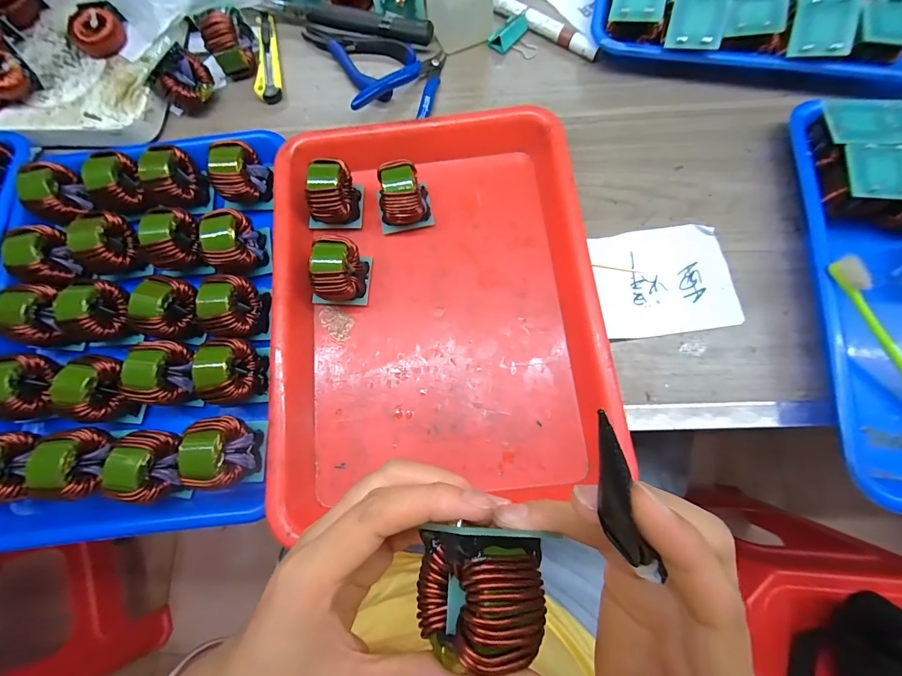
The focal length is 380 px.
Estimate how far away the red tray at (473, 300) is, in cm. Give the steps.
Edges: (512, 106), (512, 500)
Physical size parallel to the image plane ≈ 31.6 cm
Apparent size = 500 − 106 = 394 px
Depth = focal length × physical size ÷ apparent size = 380 × 31.6 ÷ 394 = 30.5 cm
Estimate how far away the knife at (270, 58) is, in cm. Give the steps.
Edges: (268, 13), (268, 104)
Physical size parallel to the image plane ≈ 9.5 cm
Apparent size = 104 − 13 = 91 px
Depth = focal length × physical size ÷ apparent size = 380 × 9.5 ÷ 91 = 39.7 cm
